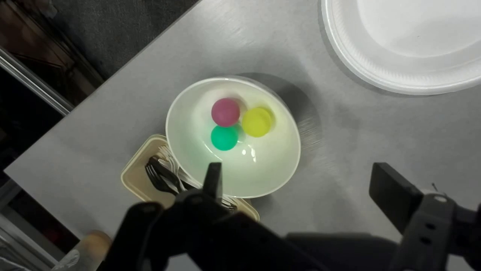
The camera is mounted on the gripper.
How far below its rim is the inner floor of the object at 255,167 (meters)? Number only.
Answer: 0.06
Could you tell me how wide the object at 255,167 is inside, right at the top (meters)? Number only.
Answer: 0.17
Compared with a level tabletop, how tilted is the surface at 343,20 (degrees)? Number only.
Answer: 34
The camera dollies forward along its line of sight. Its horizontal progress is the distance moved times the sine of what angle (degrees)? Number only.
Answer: 33
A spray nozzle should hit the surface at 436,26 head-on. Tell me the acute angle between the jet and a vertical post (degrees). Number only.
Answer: 1
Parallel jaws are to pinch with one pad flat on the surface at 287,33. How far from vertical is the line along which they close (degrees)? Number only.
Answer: 0
